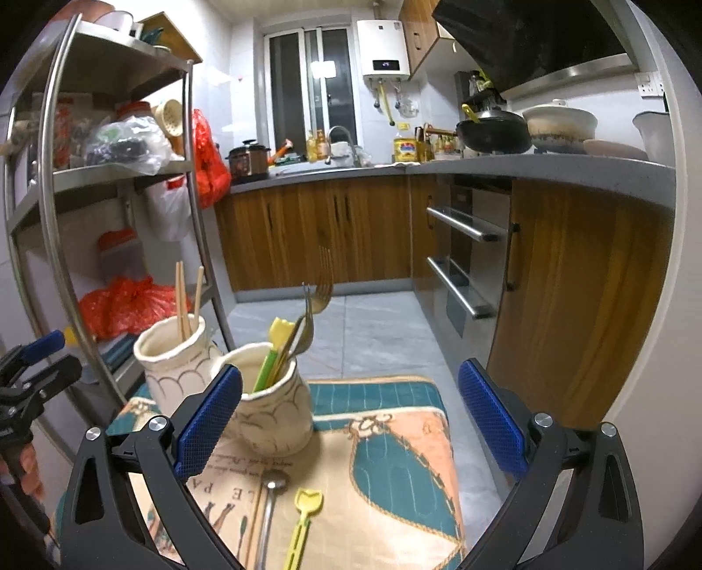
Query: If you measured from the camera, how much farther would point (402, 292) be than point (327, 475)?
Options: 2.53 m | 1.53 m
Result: 1.53 m
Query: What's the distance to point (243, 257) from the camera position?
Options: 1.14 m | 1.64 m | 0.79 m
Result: 1.64 m
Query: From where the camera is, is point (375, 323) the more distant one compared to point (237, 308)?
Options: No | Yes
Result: No
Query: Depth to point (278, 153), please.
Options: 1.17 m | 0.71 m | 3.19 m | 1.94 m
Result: 1.94 m
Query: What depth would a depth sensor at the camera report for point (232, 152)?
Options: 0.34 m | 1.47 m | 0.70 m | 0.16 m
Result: 1.47 m
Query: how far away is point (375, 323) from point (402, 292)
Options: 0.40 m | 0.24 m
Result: 0.40 m
